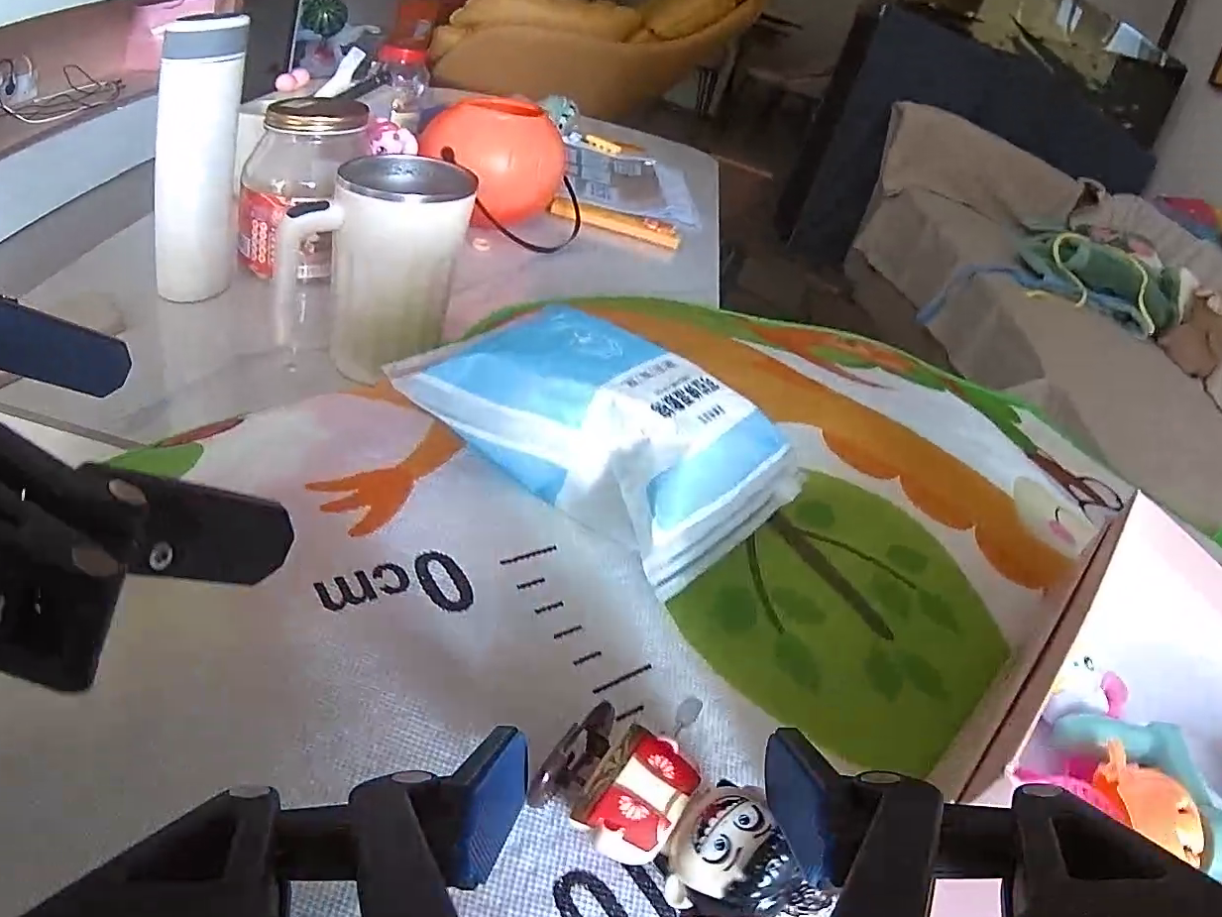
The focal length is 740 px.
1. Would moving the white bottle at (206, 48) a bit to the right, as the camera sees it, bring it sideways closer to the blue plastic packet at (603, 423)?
Yes.
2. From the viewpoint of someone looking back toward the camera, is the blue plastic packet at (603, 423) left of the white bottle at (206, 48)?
Yes.
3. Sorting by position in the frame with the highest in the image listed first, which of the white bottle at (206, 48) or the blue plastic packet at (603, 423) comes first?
The white bottle.
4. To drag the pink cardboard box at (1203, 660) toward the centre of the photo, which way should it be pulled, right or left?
Left.
